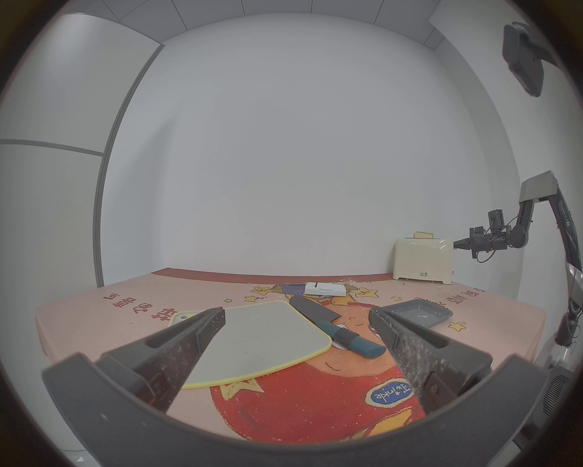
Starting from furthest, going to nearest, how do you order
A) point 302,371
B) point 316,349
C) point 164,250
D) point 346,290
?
1. point 164,250
2. point 346,290
3. point 316,349
4. point 302,371

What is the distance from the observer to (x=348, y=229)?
62.8 centimetres

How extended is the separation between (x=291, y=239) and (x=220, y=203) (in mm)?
332

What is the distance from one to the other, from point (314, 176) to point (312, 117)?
30.2cm

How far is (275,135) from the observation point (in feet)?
2.066

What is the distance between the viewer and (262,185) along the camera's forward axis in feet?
2.054

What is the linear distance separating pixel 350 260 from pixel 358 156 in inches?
18.02

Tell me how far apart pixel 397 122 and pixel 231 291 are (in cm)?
105.8

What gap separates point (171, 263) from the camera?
609mm

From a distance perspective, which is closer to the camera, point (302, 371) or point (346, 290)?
point (302, 371)

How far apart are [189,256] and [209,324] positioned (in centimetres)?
67.4

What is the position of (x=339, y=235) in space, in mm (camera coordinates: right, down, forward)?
(188, 7, 628)

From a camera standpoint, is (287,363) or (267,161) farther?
(267,161)

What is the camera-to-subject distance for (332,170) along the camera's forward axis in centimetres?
63.1

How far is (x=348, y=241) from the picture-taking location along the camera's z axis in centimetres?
62.8

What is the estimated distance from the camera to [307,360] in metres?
0.182

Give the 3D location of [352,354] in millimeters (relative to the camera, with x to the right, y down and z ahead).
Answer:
(85, 174, 187)

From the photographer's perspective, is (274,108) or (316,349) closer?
(316,349)

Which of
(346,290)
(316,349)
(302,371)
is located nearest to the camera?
(302,371)

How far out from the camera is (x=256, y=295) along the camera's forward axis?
0.409 meters

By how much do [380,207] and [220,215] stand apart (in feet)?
2.241

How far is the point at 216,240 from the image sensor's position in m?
0.618

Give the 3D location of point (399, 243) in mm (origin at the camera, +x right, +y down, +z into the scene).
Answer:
(396, 34, 523)
